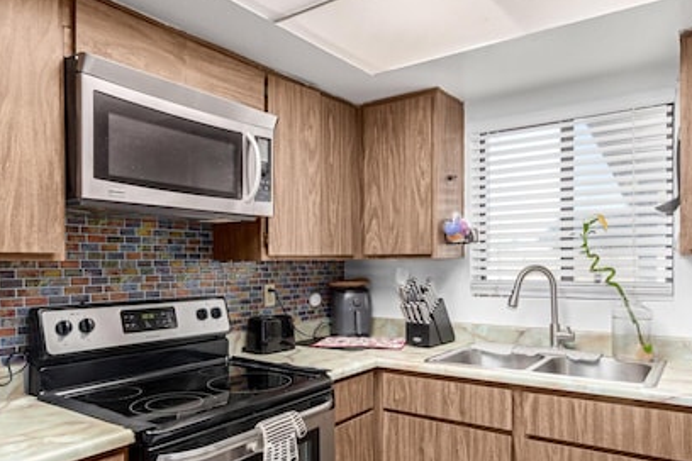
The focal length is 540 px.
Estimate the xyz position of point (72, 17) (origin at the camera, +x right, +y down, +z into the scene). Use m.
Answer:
(-0.79, -0.62, 1.62)

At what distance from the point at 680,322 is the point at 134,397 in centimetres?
208

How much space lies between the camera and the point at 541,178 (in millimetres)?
2542

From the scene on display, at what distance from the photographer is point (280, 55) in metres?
2.14

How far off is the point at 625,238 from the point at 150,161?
76.3 inches

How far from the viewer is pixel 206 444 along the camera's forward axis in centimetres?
147

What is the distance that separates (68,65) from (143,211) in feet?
1.54

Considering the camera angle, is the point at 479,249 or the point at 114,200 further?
the point at 479,249

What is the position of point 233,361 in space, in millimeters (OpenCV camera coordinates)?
(-464, 544, 2249)

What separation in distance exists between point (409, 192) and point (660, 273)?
44.8 inches

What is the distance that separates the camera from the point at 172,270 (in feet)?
7.26

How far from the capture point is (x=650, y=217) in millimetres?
2274

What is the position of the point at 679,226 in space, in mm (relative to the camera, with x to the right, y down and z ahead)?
(1275, -16, 2037)

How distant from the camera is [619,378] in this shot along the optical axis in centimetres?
211

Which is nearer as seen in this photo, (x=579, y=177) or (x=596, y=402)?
(x=596, y=402)

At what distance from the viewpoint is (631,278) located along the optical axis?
2303 mm

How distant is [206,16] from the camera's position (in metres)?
1.80

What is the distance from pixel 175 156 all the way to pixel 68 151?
0.31 meters

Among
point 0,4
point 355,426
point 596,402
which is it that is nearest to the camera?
point 0,4

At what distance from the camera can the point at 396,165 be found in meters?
2.64

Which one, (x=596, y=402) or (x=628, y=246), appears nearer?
(x=596, y=402)

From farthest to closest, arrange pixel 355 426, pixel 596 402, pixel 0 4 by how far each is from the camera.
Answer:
pixel 355 426 → pixel 596 402 → pixel 0 4

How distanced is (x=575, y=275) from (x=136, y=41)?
2006mm
